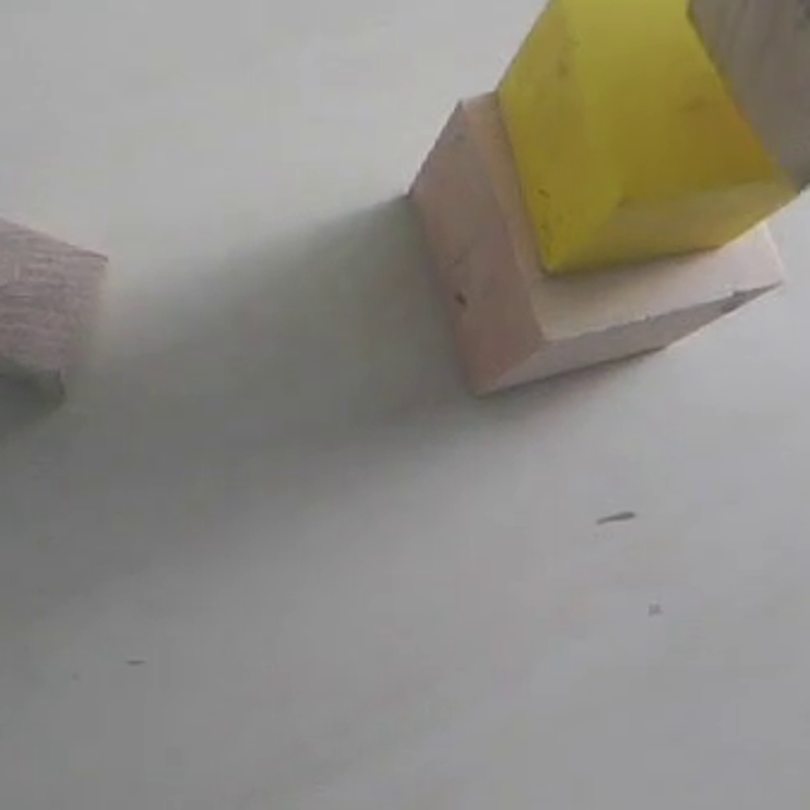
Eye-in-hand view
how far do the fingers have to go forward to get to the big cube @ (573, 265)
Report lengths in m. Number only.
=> 0.212
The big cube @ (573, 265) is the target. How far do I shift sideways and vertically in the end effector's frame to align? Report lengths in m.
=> right 0.044, then down 0.033
